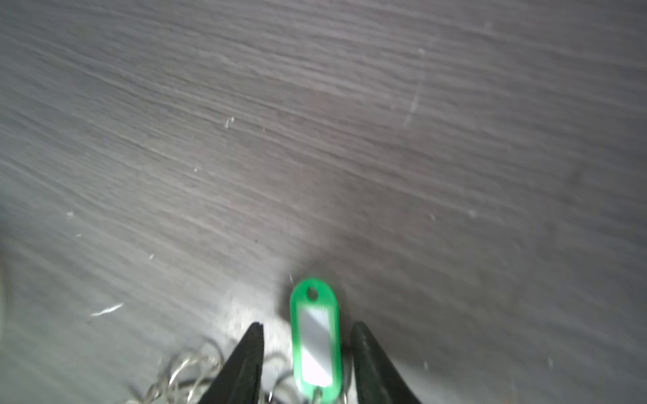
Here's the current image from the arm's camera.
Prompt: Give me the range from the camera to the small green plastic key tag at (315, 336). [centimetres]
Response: 9.8 cm

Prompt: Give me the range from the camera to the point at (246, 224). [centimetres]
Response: 11.0 cm

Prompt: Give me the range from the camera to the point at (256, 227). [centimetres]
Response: 10.9 cm

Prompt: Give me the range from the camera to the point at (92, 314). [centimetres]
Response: 13.2 cm

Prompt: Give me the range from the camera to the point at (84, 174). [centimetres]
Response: 12.9 cm

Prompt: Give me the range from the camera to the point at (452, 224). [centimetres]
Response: 9.2 cm

